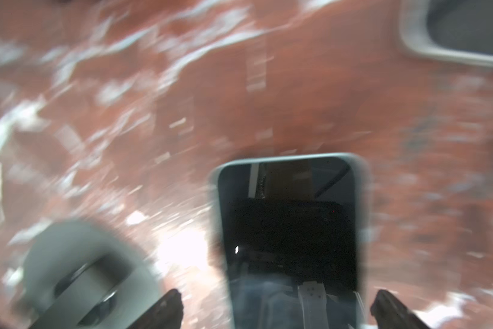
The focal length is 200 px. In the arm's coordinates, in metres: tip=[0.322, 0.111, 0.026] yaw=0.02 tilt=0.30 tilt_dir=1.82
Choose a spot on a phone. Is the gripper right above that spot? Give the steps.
Phone: at (290, 215)
Where the gripper would land: (275, 272)
Offset right in the picture: about 0.008 m
Offset up in the picture: about 0.032 m
Picture right, in the arm's axes = (cos(yaw), sin(yaw)) = (cos(0.02), sin(0.02)) = (1.000, 0.020)
Picture up, in the arm's axes = (-sin(yaw), cos(yaw)) = (-0.020, 1.000)
Move = offset right * picture right + offset up * picture up = 0.008 * (1.000, 0.020) + 0.032 * (-0.020, 1.000) = (0.007, 0.032) m
Goal = tip + move = (0.322, 0.111) + (0.007, 0.032) = (0.329, 0.143) m
Distance to move = sqrt(0.007^2 + 0.032^2) = 0.033 m
Lined up (within 0.02 m)? 0.033 >= 0.02, so no
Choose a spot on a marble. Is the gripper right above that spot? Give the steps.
Marble: at (141, 92)
Where the gripper would land: (275, 272)
Offset right in the picture: about -0.065 m
Offset up in the picture: about 0.089 m
Picture right, in the arm's axes = (cos(yaw), sin(yaw)) = (cos(0.02), sin(0.02)) = (1.000, 0.020)
Picture up, in the arm's axes = (-sin(yaw), cos(yaw)) = (-0.020, 1.000)
Move = offset right * picture right + offset up * picture up = -0.065 * (1.000, 0.020) + 0.089 * (-0.020, 1.000) = (-0.067, 0.088) m
Goal = tip + move = (0.322, 0.111) + (-0.067, 0.088) = (0.255, 0.199) m
Distance to move = sqrt((-0.067)^2 + 0.088^2) = 0.111 m
Lined up (within 0.02 m)? 0.111 >= 0.02, so no
